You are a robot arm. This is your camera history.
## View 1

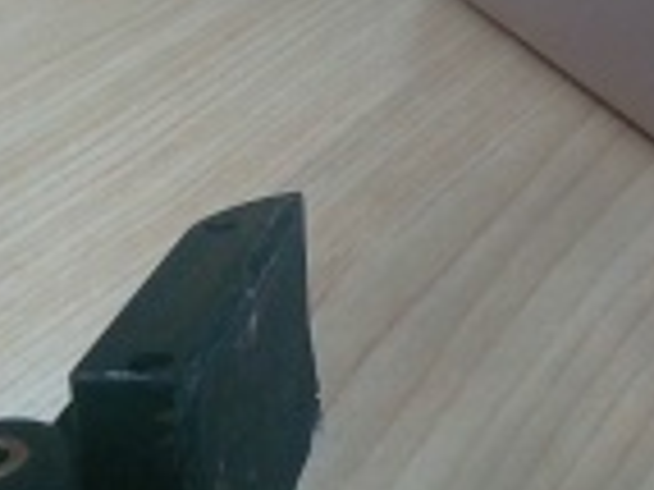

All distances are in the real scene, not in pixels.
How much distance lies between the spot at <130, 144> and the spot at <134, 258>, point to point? 27 millimetres
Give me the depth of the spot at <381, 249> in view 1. 187 millimetres
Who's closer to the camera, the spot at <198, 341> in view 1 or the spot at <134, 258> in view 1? The spot at <198, 341> in view 1
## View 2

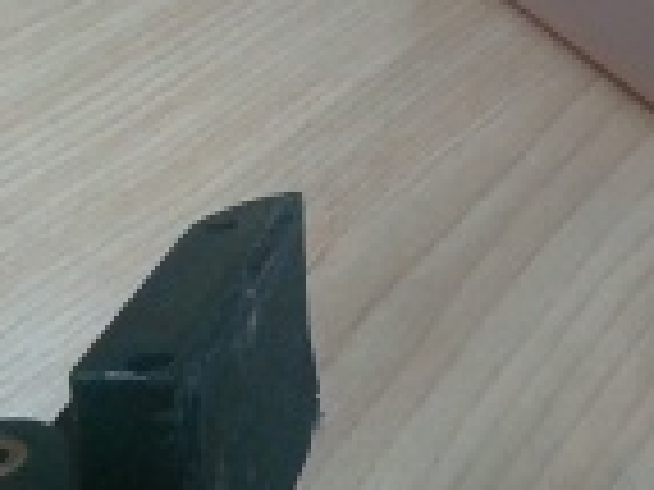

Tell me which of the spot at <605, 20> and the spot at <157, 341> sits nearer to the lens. The spot at <157, 341>
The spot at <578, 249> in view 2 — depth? 178 millimetres
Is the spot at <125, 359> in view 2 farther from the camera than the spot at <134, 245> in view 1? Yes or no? No
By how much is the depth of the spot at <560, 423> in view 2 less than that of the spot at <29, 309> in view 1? 27 millimetres
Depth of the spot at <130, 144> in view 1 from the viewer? 205 millimetres
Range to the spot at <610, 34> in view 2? 188 millimetres
